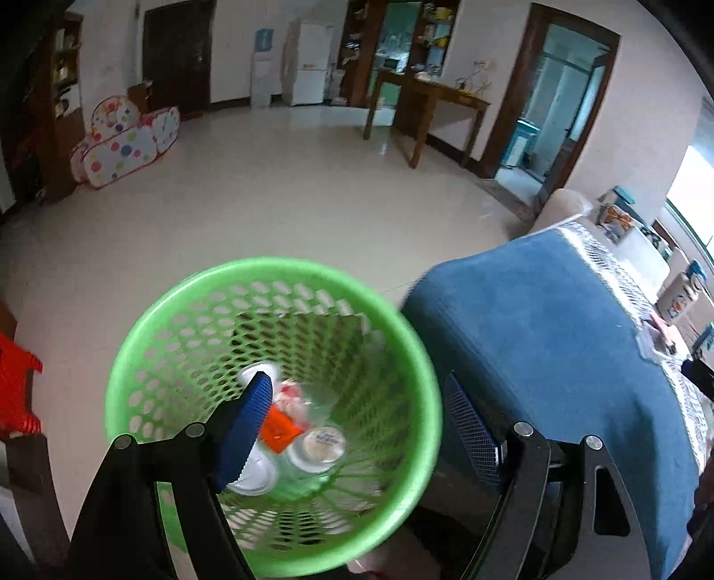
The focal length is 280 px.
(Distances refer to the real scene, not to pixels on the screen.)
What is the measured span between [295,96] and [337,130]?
4.726 feet

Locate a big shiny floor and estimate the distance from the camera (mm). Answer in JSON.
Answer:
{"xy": [277, 188], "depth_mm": 1574}

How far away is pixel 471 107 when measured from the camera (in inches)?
71.59

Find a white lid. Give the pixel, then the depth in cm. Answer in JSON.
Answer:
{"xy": [255, 480], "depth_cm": 27.9}

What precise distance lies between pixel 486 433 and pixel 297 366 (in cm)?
32.1

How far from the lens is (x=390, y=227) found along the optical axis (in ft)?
4.829

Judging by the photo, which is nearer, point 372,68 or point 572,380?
point 572,380

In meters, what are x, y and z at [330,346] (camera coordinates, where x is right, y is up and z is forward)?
(-0.029, -0.050, 0.311)

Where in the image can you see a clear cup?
(318,444)

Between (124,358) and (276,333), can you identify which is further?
(276,333)

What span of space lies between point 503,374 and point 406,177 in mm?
2063

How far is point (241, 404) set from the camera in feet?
0.274

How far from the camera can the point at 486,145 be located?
2.082 meters

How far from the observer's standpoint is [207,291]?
241 millimetres

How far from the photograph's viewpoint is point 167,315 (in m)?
0.213

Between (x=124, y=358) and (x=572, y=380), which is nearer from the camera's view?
(x=124, y=358)

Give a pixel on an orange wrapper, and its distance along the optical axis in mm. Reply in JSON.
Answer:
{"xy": [279, 431], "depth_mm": 313}

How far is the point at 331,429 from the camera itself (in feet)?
1.180

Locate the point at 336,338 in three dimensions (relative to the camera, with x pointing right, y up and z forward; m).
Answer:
(-0.022, -0.038, 0.297)

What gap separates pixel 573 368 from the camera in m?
0.199

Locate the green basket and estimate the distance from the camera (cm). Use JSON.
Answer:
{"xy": [147, 321], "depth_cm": 19.3}

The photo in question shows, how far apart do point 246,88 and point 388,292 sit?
4033mm
